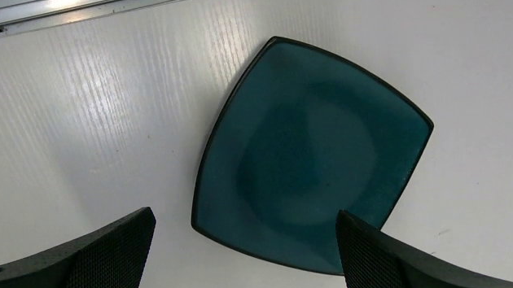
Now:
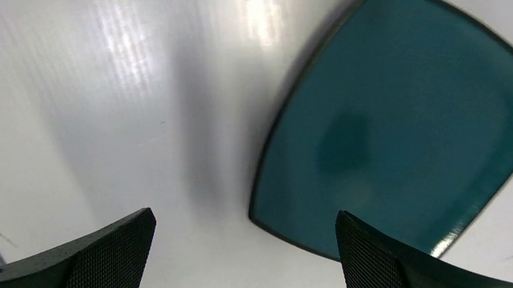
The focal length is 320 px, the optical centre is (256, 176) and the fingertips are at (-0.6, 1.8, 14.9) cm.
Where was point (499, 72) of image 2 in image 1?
[381, 100]
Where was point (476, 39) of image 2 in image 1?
[357, 77]
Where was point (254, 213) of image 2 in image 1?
[196, 221]
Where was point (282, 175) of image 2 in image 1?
[217, 188]
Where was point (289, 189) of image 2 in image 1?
[224, 200]
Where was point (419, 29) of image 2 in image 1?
[312, 71]
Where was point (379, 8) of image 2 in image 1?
[277, 58]
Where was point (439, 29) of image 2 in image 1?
[327, 71]
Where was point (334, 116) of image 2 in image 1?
[255, 139]
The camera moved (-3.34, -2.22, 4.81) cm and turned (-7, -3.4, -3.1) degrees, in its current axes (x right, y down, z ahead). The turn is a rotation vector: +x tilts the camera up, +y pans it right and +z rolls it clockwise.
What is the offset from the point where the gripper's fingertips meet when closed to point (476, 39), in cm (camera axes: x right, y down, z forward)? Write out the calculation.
Match in image 1: (357, 77)
Lens distortion: small
Without the rotation = (357, 77) rotated by (7, 3.4, 3.1) degrees = (390, 36)
Disparity in x = 390 − 476 = -86 px
Pixels from centre = 390 − 256 = 134 px
Depth = (focal length × move right − pixels from centre × move ahead) / disparity = (320 × (-3.34) − 134 × 4.81) / (-86) = (-1068.8 − 644.54) / (-86) = -1713.34 / (-86) = 19.9 cm
Right of the camera ≈ 13.9 cm
Down from the camera ≈ -8.7 cm
Offset = (right, down, depth) − fingertips = (13.9, -8.7, 19.9) − (-0.6, 1.8, 14.9) = (14.5, -10.5, 5.0) cm
Between the fingers? no
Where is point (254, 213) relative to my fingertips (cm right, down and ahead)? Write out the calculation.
Match in image 1: (196, 221)
Lens distortion: small
Without the rotation = (196, 221) rotated by (7, 3.4, 3.1) degrees = (215, 179)
Disparity in x = 215 − 254 = -39 px
Pixels from centre = 215 − 256 = -41 px
Depth = (focal length × move right − pixels from centre × move ahead) / disparity = (320 × (-3.34) − (-41) × 4.81) / (-39) = (-1068.8 − (-197.21)) / (-39) = -871.59 / (-39) = 22.3 cm
Right of the camera = (x − centre x) × depth / focal length = (254 − 256) × 22.3 / 320 = -0.1 cm
Down from the camera = (y − centre y) × depth / focal length = (213 − 176) × 22.3 / 320 = 2.6 cm
Offset = (right, down, depth) − fingertips = (-0.1, 2.6, 22.3) − (-0.6, 1.8, 14.9) = (0.5, 0.8, 7.4) cm
Between the fingers? no
